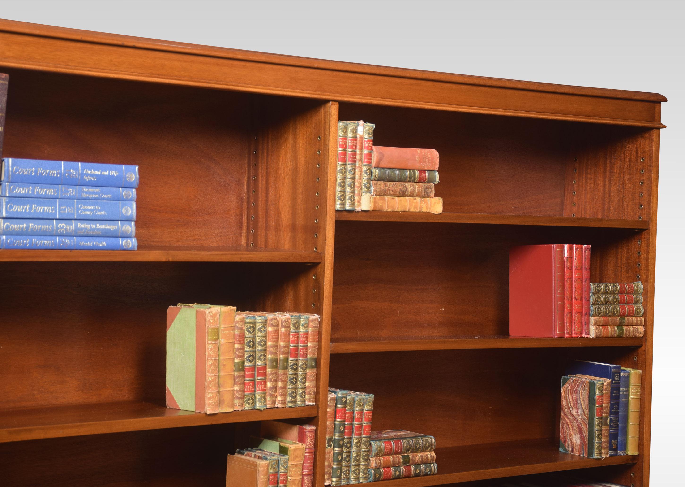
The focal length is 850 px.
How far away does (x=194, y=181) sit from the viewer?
269cm

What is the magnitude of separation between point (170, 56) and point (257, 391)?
94cm

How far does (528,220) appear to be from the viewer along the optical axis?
9.11ft

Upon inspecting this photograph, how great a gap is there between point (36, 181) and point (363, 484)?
1294mm

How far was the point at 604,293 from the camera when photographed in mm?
2951

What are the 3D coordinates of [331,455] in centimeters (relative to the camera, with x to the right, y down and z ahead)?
(-3, 63, 251)

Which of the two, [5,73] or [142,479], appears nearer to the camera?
[5,73]

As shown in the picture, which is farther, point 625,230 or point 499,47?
point 499,47

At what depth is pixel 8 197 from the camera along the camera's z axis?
207cm

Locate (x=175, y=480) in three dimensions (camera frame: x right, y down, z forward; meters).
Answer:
(-0.53, 0.75, 2.70)

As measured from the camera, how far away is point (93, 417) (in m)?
2.27

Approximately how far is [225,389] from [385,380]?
85 centimetres

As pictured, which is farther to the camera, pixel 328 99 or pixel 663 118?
pixel 663 118

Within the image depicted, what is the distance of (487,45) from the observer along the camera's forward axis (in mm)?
4066

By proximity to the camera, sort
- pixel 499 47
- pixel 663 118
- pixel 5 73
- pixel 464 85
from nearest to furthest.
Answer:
pixel 5 73 → pixel 464 85 → pixel 663 118 → pixel 499 47

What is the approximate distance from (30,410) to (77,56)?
992 mm

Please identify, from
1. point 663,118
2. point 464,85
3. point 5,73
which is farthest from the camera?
point 663,118

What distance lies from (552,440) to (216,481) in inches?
51.9

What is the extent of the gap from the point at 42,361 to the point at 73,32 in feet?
3.15

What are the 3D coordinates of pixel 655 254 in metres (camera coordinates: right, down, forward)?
(1.11, 0.04, 3.00)

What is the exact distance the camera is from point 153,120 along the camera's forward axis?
2615 millimetres

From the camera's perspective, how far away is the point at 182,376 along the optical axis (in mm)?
2342

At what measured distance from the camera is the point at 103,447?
2.57m
